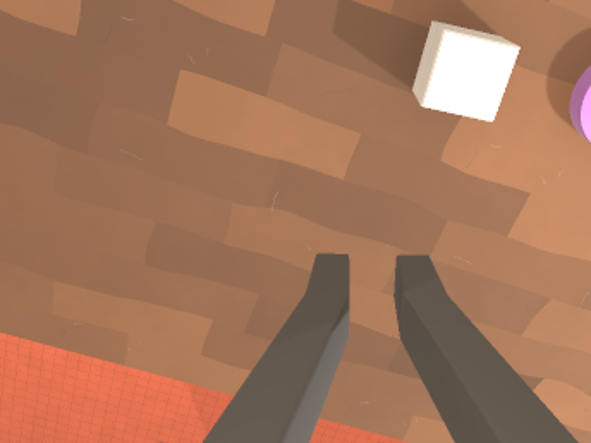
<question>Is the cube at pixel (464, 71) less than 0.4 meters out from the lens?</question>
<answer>yep</answer>
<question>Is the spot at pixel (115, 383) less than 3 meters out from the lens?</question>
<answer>yep</answer>
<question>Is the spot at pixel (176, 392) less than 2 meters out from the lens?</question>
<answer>yep</answer>
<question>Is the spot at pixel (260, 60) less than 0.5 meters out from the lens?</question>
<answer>yep</answer>
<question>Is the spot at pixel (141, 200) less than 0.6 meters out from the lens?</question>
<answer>yep</answer>
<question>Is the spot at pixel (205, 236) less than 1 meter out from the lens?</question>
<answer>yep</answer>
